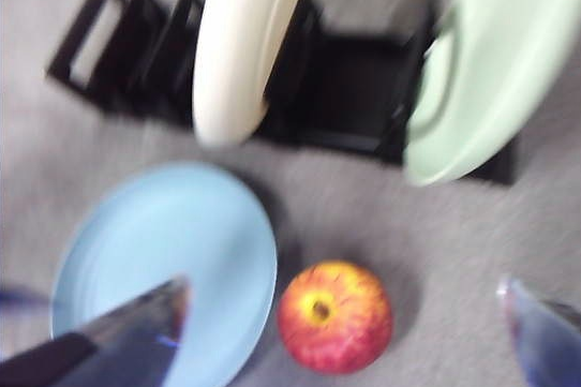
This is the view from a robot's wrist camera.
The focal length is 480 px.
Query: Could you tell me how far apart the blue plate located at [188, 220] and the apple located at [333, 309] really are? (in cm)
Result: 18.3 cm
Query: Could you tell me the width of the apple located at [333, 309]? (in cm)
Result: 7.1 cm
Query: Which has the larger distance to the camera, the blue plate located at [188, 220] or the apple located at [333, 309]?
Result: the blue plate
